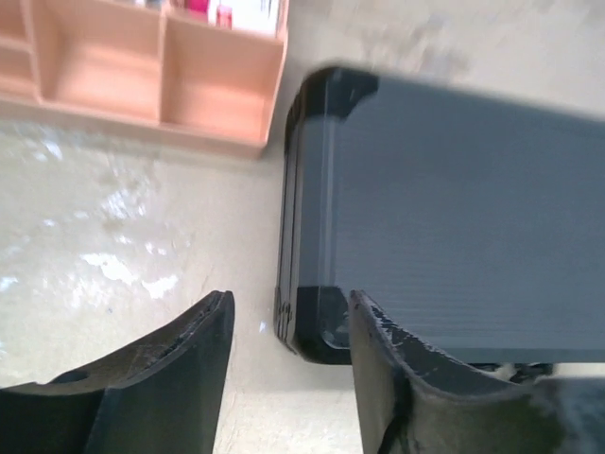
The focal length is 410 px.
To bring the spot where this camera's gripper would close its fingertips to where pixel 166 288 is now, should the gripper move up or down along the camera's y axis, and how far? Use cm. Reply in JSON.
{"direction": "down", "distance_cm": 2.2}

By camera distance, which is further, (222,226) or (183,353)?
(222,226)

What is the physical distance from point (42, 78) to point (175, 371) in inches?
11.23

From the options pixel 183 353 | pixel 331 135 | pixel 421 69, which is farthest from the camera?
pixel 421 69

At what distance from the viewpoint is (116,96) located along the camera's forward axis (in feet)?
1.04

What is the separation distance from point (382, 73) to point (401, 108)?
2.9 centimetres

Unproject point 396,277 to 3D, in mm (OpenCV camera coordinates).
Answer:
(63, 34, 268)

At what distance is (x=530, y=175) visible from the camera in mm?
311

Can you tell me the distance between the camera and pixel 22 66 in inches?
11.52

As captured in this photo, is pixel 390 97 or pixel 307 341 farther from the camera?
pixel 390 97

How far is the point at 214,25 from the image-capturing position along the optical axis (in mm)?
273

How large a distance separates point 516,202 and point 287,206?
0.17 metres

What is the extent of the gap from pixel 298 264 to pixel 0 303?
221mm

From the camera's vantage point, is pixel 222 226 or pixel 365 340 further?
pixel 222 226

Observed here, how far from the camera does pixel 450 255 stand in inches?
11.06

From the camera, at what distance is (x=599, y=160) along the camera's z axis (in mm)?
331

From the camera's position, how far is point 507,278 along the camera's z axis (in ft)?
0.95

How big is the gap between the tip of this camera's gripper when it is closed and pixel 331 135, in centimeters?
15.7

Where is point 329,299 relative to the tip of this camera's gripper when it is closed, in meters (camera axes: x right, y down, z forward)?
(0.021, 0.019, 0.106)

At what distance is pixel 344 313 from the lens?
0.835 feet

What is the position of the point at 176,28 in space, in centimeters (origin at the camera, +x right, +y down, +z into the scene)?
(-8.6, -13.5, 27.8)

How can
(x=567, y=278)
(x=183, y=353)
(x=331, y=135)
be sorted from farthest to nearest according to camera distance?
1. (x=567, y=278)
2. (x=331, y=135)
3. (x=183, y=353)

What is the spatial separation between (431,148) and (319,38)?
0.18 metres

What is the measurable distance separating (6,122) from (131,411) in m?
0.34

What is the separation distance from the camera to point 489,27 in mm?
451

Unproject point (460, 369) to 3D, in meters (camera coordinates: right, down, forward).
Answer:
(0.031, 0.027, 0.077)

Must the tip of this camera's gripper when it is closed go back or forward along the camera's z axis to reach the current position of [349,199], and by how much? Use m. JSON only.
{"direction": "forward", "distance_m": 0.122}
